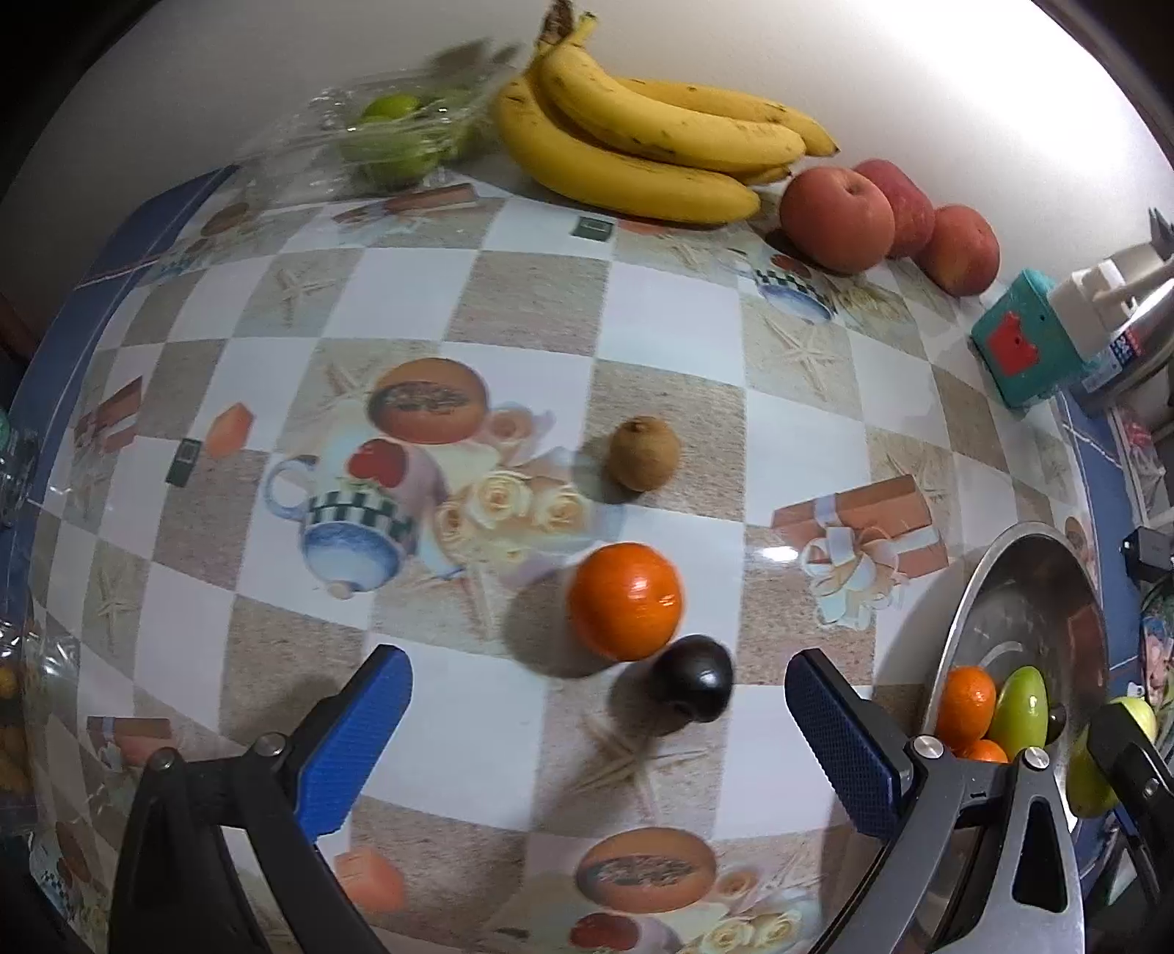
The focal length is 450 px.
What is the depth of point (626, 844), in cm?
12.9
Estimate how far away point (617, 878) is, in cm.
12.4
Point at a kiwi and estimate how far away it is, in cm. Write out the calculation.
Location: (646, 448)
Edges: (638, 492), (650, 416)
Apparent size = sqrt((650 - 638)^2 + (492 - 416)^2) = 77 px
Real size ≈ 2.6 cm
Distance = focal length * real size / apparent size = 450 * 2.6 / 77 = 15.2 cm
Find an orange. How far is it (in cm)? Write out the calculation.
Location: (625, 601)
Edges: (602, 655), (648, 546)
Apparent size = sqrt((648 - 602)^2 + (655 - 546)^2) = 118 px
Real size ≈ 3.5 cm
Distance = focal length * real size / apparent size = 450 * 3.5 / 118 = 13.3 cm
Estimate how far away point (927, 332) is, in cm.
22.1
